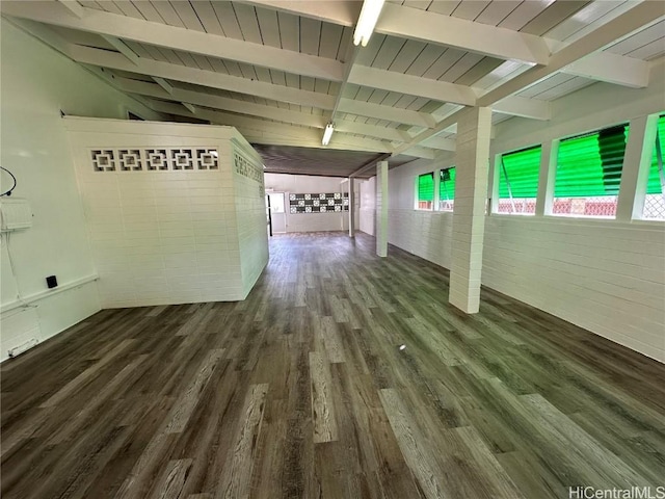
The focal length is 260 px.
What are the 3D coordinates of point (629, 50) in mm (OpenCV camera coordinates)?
(2378, -1595, 2098)

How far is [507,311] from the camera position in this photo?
332 cm

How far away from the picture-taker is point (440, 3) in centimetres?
183

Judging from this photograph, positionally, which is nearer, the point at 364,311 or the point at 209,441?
the point at 209,441

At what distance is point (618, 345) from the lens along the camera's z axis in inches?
98.1

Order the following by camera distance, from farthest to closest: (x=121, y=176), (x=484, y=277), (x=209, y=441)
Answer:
(x=484, y=277) > (x=121, y=176) > (x=209, y=441)

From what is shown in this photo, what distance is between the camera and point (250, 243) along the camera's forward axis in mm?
4605

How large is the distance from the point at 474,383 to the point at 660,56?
3068mm

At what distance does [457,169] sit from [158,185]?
390 centimetres

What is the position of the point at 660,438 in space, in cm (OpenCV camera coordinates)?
(187, 108, 149)

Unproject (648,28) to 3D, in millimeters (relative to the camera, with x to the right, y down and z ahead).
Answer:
(2212, -1544, 1830)

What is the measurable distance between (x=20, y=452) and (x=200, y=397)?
0.91 m

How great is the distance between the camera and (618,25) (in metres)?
1.70

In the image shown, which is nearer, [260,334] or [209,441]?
[209,441]

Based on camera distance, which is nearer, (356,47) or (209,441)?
(209,441)

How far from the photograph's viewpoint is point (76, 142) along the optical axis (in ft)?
10.3

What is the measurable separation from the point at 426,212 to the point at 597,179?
3.66 metres

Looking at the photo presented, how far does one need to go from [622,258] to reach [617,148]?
3.57 ft

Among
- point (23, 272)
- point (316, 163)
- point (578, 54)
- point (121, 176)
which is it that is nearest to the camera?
point (578, 54)

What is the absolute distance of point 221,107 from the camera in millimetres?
4293

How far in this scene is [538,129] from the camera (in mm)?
3352

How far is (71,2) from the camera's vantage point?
2158 millimetres

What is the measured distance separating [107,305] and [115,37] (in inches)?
124
